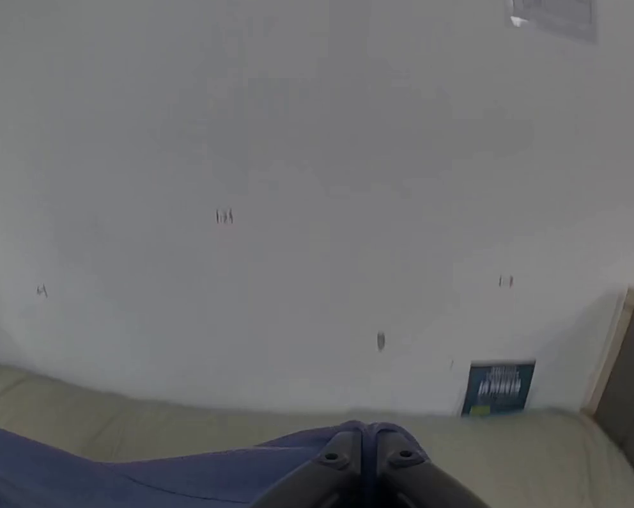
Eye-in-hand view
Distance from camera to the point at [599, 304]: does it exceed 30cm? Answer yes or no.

Yes.

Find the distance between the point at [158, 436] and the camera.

72.9cm.

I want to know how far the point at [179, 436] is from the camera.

73.5cm.

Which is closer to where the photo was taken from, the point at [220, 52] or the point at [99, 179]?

The point at [220, 52].

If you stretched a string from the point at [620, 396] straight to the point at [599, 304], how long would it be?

23.4cm.

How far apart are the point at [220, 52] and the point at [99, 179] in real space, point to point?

40.9cm.

